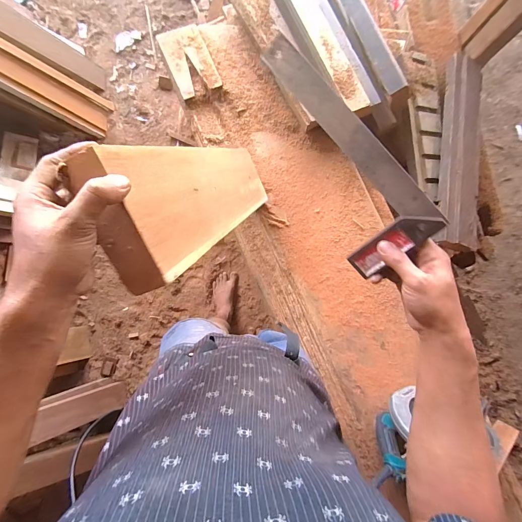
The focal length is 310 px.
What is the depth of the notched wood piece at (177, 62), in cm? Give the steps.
Opposite edges: (168, 31), (195, 96)
Actual span ~ 20.0 cm
Span in pixels = sqrt((195 - 168)**2 + (96 - 31)**2) = 70 px
Distance from the camera = focal length * actual span / span in pixels = 310 * 20.0 / 70 = 88.6 cm
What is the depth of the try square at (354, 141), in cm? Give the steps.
Opposite edges: (262, 55), (422, 245)
Actual span ~ 31.4 cm
Span in pixels = sqrt((422 - 262)**2 + (245 - 55)**2) = 248 px
Distance from the camera = focal length * actual span / span in pixels = 310 * 31.4 / 248 = 39.2 cm
